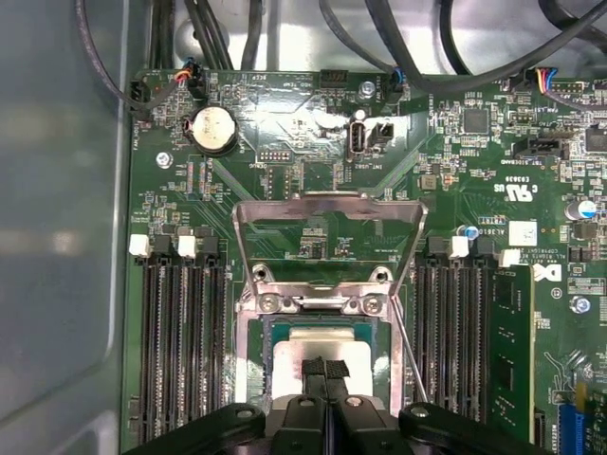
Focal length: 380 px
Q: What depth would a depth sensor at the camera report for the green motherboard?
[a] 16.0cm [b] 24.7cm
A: [a] 16.0cm
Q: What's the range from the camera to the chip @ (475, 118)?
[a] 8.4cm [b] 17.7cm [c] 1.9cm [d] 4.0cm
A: [b] 17.7cm
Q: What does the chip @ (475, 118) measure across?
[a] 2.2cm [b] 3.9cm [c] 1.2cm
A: [c] 1.2cm
